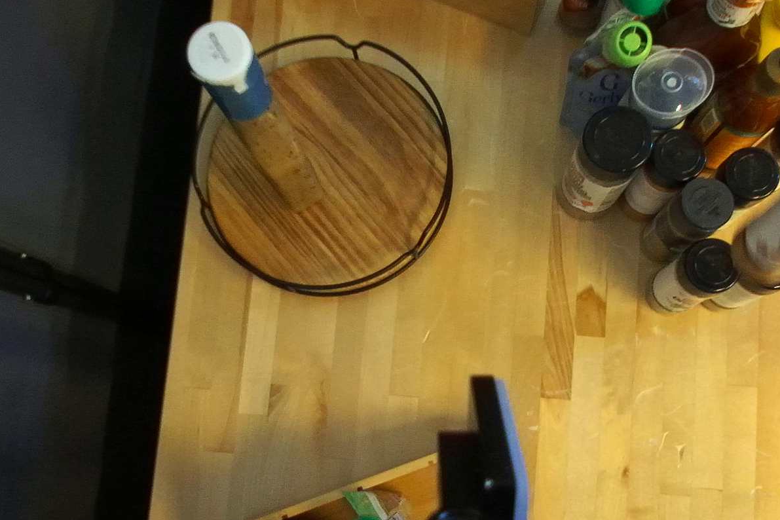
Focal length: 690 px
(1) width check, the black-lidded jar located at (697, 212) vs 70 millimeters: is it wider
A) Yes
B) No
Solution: B) No
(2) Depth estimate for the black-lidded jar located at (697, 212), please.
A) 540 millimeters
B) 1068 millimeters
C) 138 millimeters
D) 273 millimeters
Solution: A) 540 millimeters
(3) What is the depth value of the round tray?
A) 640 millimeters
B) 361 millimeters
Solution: A) 640 millimeters
